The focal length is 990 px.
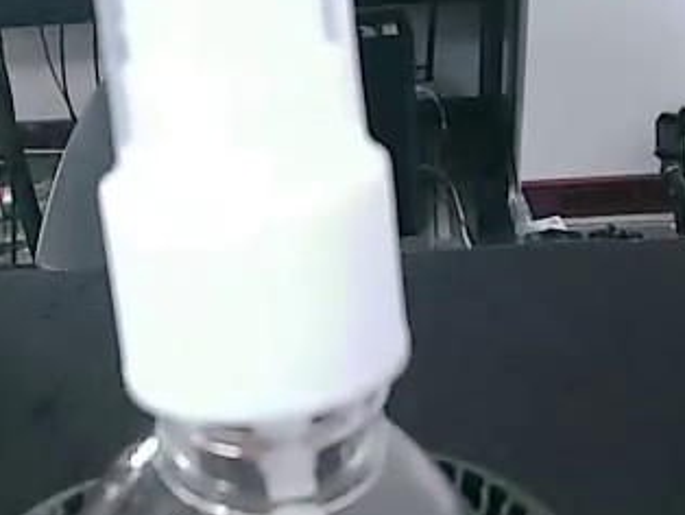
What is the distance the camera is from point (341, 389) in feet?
0.29

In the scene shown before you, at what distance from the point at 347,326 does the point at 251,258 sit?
0.01 meters

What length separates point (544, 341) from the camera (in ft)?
0.80

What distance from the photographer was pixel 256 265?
0.09 m

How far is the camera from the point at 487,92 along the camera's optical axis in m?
1.81

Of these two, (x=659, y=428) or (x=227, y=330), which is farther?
(x=659, y=428)

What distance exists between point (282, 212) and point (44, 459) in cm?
16.6

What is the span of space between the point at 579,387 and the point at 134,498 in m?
0.15

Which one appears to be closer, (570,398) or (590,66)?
(570,398)

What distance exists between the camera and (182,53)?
83 mm

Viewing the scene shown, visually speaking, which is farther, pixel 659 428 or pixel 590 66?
pixel 590 66

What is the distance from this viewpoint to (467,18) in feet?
5.71

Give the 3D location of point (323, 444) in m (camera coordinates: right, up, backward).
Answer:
(-0.002, -0.018, -0.092)

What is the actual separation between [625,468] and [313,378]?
13.9 centimetres

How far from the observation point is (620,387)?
8.95 inches

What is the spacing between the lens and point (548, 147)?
171.6 centimetres

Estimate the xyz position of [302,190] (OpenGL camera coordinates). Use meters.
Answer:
(-0.003, 0.006, -0.085)

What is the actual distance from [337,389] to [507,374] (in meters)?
0.15

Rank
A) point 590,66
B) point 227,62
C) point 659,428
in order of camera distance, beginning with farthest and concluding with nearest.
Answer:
point 590,66 > point 659,428 > point 227,62

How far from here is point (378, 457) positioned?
0.10 m

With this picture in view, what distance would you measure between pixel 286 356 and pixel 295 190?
15mm

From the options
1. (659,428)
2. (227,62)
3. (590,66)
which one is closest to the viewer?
(227,62)

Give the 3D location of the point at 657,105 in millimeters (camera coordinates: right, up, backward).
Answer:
(507, 243, -1615)
